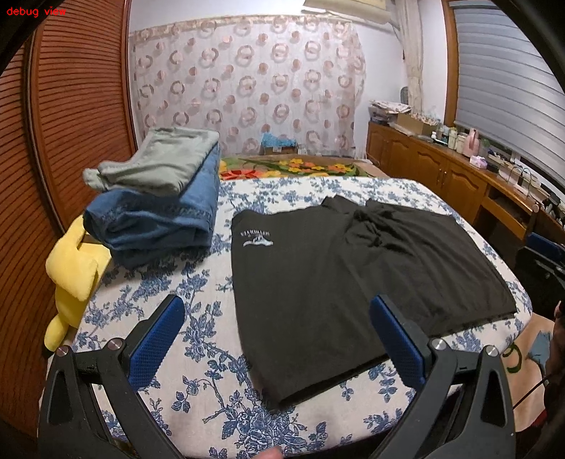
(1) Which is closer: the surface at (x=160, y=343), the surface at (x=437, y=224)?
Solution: The surface at (x=160, y=343).
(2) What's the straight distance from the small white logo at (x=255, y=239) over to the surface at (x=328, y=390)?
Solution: 8 in.
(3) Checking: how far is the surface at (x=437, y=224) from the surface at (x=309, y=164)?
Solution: 45 in.
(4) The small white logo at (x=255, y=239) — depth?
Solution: 11 in.
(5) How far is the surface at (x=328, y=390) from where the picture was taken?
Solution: 6 in.
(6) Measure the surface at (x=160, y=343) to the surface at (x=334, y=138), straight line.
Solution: 91 in.
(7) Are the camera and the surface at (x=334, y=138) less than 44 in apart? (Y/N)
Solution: N.
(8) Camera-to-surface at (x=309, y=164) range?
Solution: 55 in.
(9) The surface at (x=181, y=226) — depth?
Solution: 9 in.
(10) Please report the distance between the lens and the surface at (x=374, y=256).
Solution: 10 in.
